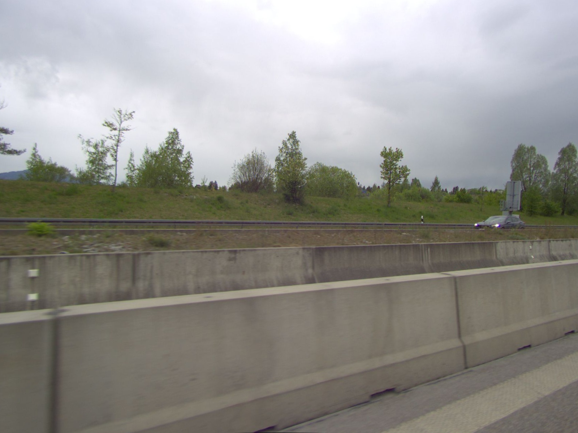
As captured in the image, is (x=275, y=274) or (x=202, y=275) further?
(x=275, y=274)

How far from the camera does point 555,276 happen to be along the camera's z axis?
4.90 metres

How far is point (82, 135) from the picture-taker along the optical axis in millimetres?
31461

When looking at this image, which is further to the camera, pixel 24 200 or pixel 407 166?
pixel 407 166

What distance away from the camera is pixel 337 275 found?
763 centimetres

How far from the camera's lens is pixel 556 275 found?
4.88 m

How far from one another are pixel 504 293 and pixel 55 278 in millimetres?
5849

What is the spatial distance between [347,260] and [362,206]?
3186 cm

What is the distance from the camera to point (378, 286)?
775 cm

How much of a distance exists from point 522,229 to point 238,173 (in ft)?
89.2

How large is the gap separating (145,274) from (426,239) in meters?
7.70

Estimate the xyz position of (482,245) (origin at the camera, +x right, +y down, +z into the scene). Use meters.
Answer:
(5.83, 0.83, 10.87)

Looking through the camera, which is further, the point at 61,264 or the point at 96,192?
the point at 96,192

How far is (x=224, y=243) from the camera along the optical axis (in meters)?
7.19

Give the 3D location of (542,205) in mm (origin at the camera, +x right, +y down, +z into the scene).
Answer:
(48761, -2043, 69666)

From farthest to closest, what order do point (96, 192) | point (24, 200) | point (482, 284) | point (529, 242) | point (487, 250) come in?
point (96, 192)
point (24, 200)
point (529, 242)
point (487, 250)
point (482, 284)

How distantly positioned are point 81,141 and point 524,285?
34.9 m

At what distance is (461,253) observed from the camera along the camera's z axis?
10227 millimetres

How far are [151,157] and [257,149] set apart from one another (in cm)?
1026

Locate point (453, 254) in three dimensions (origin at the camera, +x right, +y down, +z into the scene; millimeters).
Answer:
(4574, 1014, 10031)

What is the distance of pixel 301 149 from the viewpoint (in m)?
45.7

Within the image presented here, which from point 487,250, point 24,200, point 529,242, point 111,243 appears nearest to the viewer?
point 111,243

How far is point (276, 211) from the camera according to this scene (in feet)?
99.8
